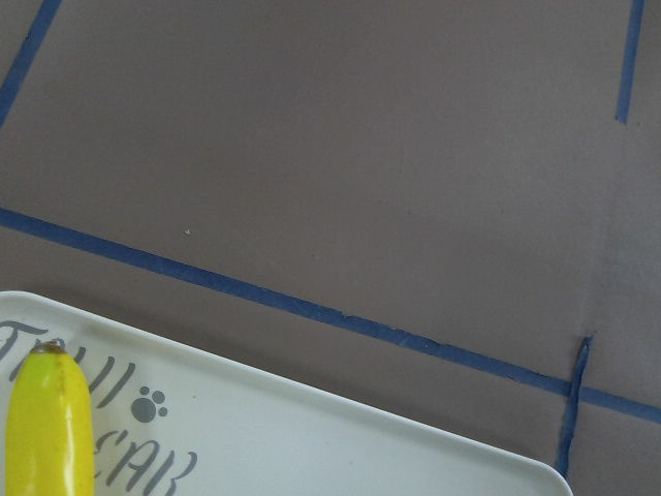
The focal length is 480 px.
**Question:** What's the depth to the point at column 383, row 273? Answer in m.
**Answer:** 0.313 metres from the camera.

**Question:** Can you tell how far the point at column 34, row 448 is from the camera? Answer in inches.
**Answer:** The depth is 9.1 inches.

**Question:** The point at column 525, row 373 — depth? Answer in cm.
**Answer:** Roughly 31.9 centimetres from the viewpoint.

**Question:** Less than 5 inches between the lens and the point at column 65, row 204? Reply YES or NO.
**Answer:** NO.

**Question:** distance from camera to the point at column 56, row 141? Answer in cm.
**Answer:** Depth: 29.0 centimetres.

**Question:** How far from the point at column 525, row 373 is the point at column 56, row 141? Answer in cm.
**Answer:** 33.1 centimetres or so.

